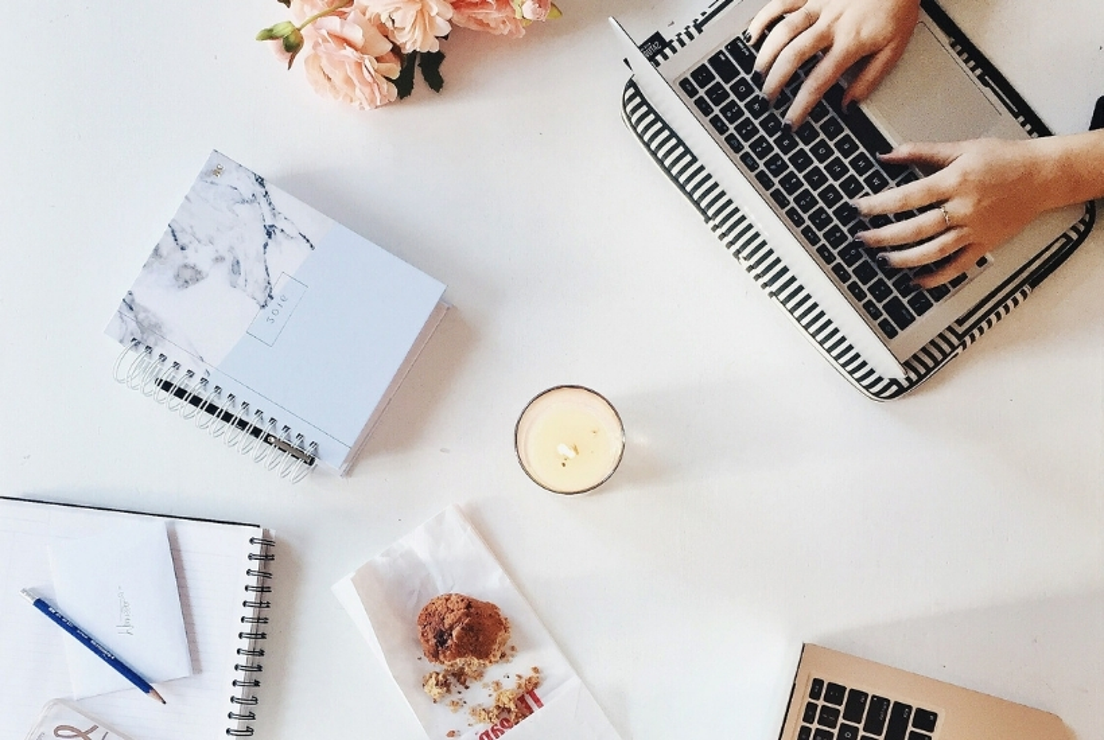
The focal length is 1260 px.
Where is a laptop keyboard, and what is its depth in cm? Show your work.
Location: (816, 179)
Edges: (716, 53), (924, 314)
Apparent span = sqrt((924 - 716)**2 + (314 - 53)**2) = 334 px
Physical span ~ 25.7 cm
Depth = focal length * physical span / apparent span = 1260 * 25.7 / 334 = 97.0 cm
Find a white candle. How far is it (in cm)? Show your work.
Location: (570, 439)
Edges: (514, 429), (624, 450)
Apparent span = sqrt((624 - 514)**2 + (450 - 429)**2) = 112 px
Physical span ~ 9.0 cm
Depth = focal length * physical span / apparent span = 1260 * 9.0 / 112 = 101.2 cm
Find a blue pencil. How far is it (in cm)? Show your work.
Location: (92, 645)
Edges: (22, 589), (163, 701)
Apparent span = sqrt((163 - 22)**2 + (701 - 589)**2) = 180 px
Physical span ~ 14.5 cm
Depth = focal length * physical span / apparent span = 1260 * 14.5 / 180 = 101.5 cm
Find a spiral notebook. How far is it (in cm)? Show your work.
Location: (271, 324)
Edges: (147, 260), (395, 389)
Apparent span = sqrt((395 - 147)**2 + (389 - 260)**2) = 280 px
Physical span ~ 22.6 cm
Depth = focal length * physical span / apparent span = 1260 * 22.6 / 280 = 101.7 cm
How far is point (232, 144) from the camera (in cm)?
105.0
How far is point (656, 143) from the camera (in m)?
1.012
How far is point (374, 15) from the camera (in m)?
0.980
